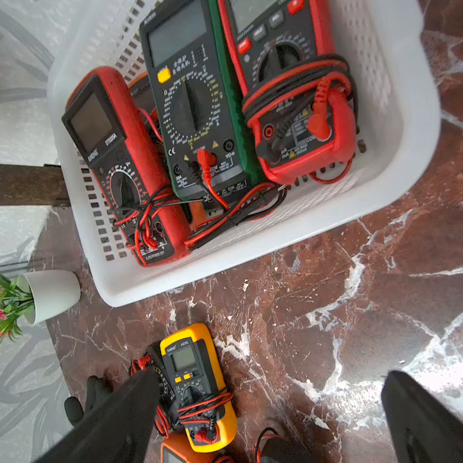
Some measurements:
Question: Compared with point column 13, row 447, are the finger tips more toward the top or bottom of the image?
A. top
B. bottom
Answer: A. top

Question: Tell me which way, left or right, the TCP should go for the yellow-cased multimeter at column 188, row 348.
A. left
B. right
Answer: A. left

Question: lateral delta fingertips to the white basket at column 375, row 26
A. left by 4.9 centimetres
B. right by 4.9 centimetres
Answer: B. right by 4.9 centimetres

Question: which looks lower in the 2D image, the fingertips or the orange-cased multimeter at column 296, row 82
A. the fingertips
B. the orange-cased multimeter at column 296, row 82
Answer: A. the fingertips

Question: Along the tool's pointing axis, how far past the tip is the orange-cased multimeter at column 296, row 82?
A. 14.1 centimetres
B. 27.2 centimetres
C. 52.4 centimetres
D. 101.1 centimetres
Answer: A. 14.1 centimetres

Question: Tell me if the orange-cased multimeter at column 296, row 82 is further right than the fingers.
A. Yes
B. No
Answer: A. Yes

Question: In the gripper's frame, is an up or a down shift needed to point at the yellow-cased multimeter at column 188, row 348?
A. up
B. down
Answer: B. down

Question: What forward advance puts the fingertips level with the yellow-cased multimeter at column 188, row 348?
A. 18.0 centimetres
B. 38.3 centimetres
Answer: A. 18.0 centimetres

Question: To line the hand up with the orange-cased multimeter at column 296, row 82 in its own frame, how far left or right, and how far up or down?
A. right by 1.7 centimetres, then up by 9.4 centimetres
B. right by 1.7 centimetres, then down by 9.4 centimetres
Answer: A. right by 1.7 centimetres, then up by 9.4 centimetres

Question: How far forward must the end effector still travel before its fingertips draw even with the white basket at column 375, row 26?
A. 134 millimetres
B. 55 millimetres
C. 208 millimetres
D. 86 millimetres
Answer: D. 86 millimetres

